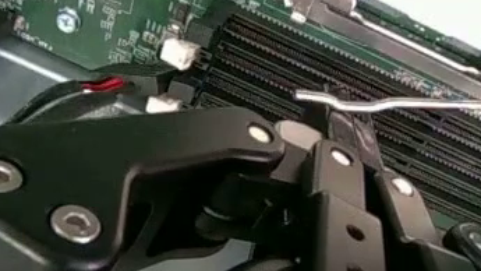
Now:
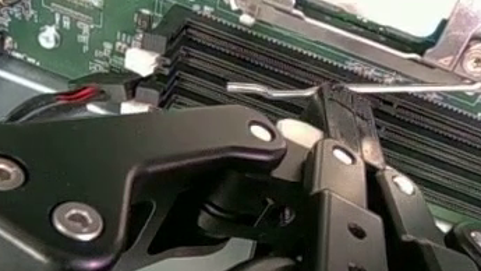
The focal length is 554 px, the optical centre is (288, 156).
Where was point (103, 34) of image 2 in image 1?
[131, 21]
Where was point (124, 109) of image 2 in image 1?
[151, 105]
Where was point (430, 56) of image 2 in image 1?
out of view
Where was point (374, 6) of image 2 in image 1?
[440, 14]
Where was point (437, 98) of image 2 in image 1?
out of view
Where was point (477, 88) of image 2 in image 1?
out of view
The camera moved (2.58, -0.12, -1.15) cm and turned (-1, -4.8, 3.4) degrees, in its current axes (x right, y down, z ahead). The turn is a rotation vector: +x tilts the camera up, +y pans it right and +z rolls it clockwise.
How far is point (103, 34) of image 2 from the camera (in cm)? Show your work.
In image 1: (131, 21)
Lens distortion: small
Corrected for the turn = (131, 21) rotated by (1, 4.8, -3.4) degrees = (172, 22)
Disparity in x = 172 − 103 = 69 px
Pixels from centre = 172 − 288 = -116 px
Depth = (focal length × move right − pixels from centre × move ahead) ÷ disparity = (554 × 2.58 − (-116) × (-1.15)) ÷ 69 = (1429.32 − 133.4) ÷ 69 = 1295.92 ÷ 69 = 18.8 cm
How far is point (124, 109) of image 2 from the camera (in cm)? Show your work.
In image 1: (151, 105)
Lens distortion: small
Corrected for the turn = (151, 105) rotated by (1, 4.8, -3.4) degrees = (196, 103)
Disparity in x = 196 − 124 = 72 px
Pixels from centre = 196 − 288 = -92 px
Depth = (focal length × move right − pixels from centre × move ahead) ÷ disparity = (554 × 2.58 − (-92) × (-1.15)) ÷ 72 = (1429.32 − 105.8) ÷ 72 = 1323.52 ÷ 72 = 18.4 cm
